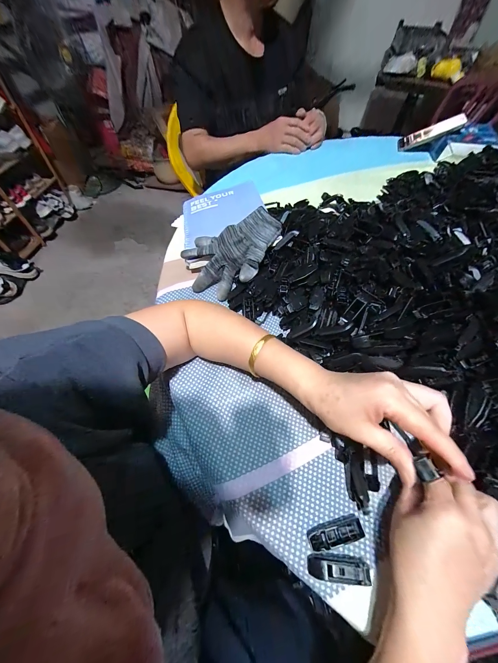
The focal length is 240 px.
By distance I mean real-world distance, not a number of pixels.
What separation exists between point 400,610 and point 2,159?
8.531ft

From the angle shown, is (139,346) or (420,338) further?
(420,338)

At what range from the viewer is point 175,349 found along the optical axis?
1.073ft

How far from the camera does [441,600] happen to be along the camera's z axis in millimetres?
184

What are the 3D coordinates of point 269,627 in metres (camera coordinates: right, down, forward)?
(0.024, 0.356, 0.294)

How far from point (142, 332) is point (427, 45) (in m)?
2.592

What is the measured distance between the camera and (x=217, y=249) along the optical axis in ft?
1.360

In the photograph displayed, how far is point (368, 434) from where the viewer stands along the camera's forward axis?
0.203 m

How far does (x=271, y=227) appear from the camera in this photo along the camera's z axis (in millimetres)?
411

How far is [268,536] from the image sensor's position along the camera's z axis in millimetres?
253

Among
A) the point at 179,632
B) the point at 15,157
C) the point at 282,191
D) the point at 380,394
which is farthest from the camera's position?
the point at 15,157

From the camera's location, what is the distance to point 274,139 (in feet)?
2.516

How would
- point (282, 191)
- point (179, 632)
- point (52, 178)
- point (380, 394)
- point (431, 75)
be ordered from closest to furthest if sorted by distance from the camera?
point (380, 394) < point (179, 632) < point (282, 191) < point (431, 75) < point (52, 178)

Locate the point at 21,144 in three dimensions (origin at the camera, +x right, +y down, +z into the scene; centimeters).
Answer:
(-149.8, -122.7, 160.7)

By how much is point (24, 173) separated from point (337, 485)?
2660 mm

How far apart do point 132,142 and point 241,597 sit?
2.987m

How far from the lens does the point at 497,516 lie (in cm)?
21.3

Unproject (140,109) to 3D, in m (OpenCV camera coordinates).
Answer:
(-0.925, -1.886, 2.078)

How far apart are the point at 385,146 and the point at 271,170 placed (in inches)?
14.78

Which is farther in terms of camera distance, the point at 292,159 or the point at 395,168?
the point at 292,159

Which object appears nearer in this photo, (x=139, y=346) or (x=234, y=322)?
(x=139, y=346)

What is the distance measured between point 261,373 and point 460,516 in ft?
0.681

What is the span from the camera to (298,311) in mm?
381
